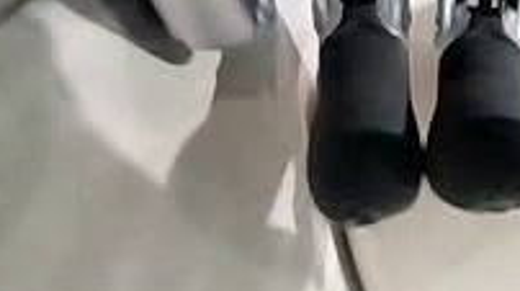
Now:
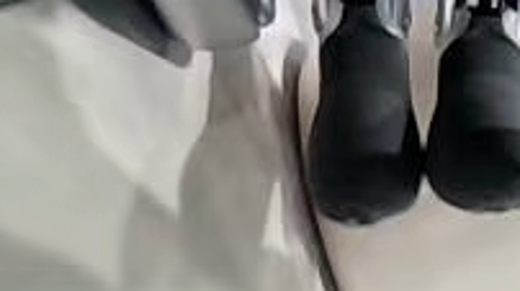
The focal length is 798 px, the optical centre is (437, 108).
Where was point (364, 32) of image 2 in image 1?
on the gripper
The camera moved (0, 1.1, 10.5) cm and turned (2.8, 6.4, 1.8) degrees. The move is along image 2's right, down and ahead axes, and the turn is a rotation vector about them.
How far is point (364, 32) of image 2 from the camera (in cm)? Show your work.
Match in image 1: it moves with the camera, so can't triangulate
Depth ≈ 13.7 cm
